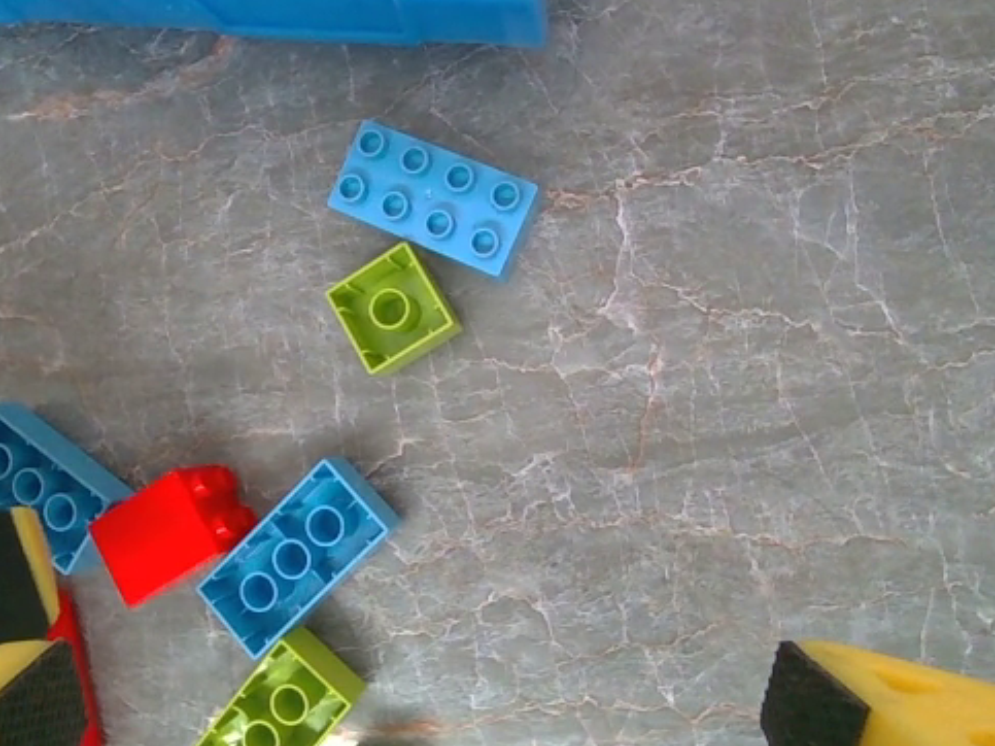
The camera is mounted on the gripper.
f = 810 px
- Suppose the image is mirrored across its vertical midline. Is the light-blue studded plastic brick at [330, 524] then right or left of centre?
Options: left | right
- right
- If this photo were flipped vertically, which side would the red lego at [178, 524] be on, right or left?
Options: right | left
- left
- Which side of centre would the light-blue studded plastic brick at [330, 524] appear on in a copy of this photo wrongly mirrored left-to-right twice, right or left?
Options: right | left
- left
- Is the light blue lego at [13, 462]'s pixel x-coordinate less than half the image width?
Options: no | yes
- yes
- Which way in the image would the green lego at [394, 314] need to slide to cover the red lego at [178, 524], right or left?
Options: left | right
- left
